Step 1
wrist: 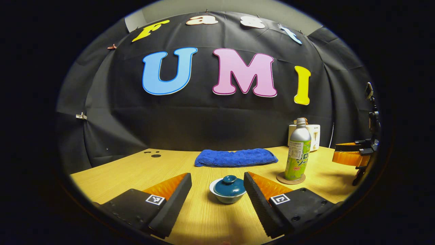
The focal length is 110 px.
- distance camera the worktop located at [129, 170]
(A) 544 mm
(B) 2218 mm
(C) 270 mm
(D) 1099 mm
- C
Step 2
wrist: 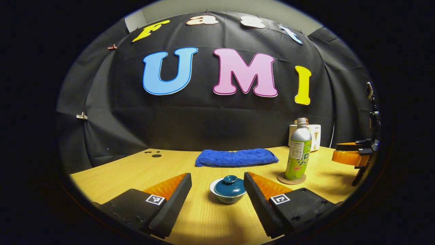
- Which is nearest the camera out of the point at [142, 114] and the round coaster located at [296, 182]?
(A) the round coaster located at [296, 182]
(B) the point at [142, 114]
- A
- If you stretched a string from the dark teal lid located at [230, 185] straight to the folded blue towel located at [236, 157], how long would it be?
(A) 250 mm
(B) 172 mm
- A
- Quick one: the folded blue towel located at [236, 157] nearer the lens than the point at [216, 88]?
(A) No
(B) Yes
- B
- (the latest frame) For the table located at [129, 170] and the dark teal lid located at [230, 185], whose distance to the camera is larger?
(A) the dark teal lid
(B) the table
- B
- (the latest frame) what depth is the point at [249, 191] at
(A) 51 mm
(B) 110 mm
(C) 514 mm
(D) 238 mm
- B
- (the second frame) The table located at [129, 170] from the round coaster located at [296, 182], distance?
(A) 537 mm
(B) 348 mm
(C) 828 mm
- A
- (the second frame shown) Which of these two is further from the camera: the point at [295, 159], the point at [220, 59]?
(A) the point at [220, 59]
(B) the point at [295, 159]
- A
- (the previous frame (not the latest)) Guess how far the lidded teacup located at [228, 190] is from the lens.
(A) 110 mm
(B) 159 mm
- B
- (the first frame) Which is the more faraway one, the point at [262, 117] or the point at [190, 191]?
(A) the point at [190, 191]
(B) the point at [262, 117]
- B
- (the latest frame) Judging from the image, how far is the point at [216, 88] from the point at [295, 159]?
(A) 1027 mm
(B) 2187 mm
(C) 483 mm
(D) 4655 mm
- C
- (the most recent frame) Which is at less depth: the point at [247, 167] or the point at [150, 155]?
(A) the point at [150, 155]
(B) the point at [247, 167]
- B
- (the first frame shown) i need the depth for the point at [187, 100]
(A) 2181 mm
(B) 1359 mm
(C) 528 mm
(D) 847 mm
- C
